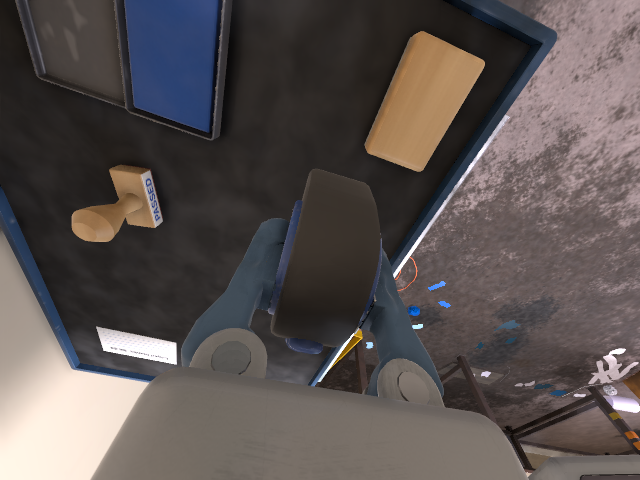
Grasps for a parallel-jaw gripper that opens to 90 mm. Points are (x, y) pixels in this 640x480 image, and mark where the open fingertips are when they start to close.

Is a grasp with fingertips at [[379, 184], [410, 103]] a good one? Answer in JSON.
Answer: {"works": false, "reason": "finger_hits_object"}

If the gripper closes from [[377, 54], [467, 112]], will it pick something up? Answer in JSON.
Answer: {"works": true}

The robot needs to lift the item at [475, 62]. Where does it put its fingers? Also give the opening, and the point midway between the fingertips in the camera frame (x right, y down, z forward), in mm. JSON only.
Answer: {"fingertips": [[371, 91], [453, 125]], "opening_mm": 78, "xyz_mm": [79, -110, 200]}

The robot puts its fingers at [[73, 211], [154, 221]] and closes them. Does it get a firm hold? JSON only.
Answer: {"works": true}

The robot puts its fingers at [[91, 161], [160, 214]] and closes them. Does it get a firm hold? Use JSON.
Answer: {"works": false, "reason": "misses"}

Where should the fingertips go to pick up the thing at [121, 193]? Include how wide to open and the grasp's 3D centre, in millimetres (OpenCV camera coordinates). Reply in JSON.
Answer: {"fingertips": [[66, 193], [154, 232]], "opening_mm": 74, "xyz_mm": [-189, -24, 216]}

